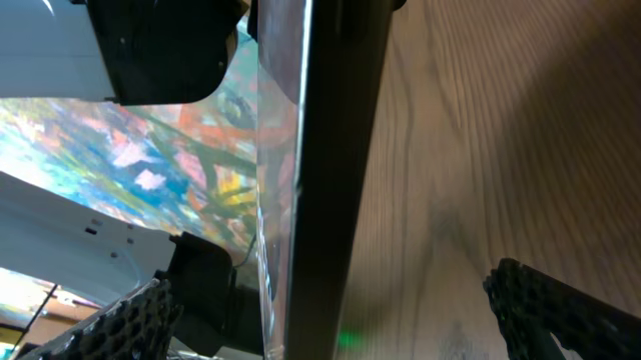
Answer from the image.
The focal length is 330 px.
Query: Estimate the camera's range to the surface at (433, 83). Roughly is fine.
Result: 0.36 m
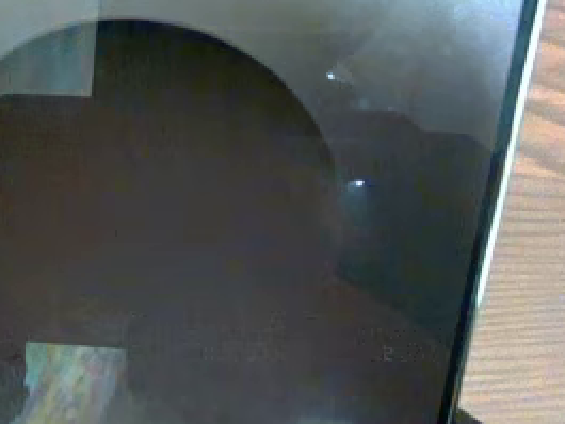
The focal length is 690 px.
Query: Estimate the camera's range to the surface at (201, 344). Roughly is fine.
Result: 0.08 m
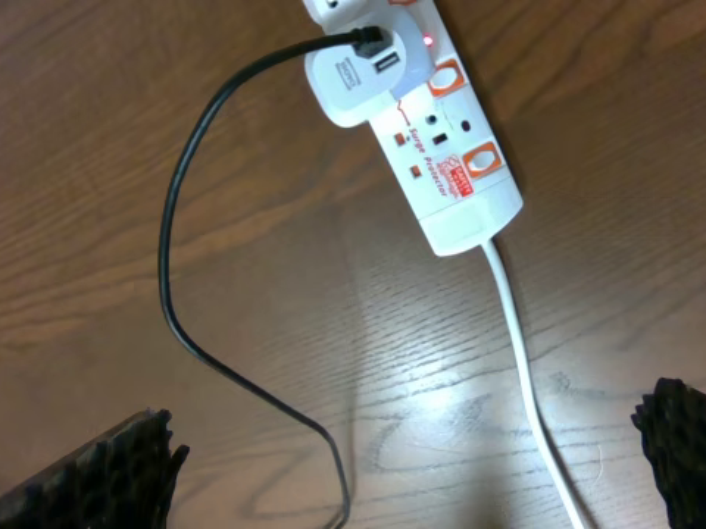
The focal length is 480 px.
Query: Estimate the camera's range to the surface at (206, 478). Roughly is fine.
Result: 0.46 m
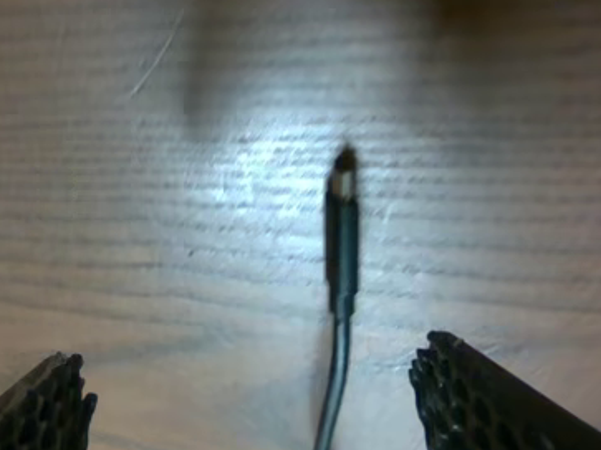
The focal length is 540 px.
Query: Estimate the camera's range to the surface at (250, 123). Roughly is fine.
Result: 0.12 m
